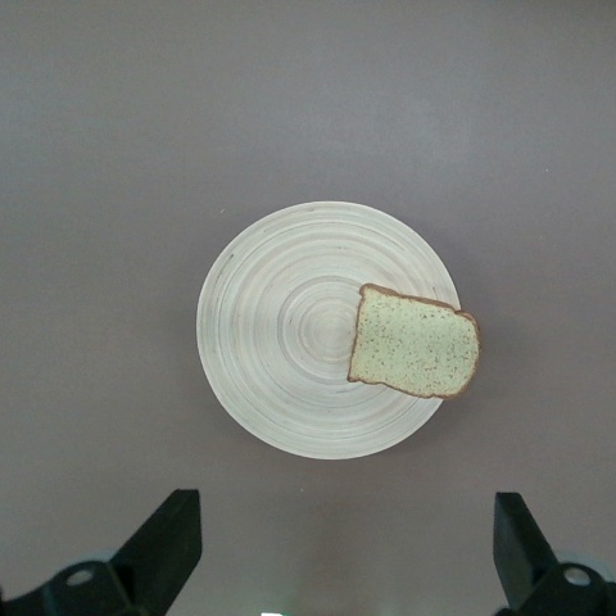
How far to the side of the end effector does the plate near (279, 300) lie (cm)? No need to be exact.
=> Left: 11 cm
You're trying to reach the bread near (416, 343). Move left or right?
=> Right
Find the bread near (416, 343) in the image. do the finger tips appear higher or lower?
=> Lower
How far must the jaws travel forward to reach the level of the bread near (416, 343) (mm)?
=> 389 mm
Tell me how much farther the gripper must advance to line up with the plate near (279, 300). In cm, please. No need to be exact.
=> 42 cm
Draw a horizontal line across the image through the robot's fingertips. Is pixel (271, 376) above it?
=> Yes
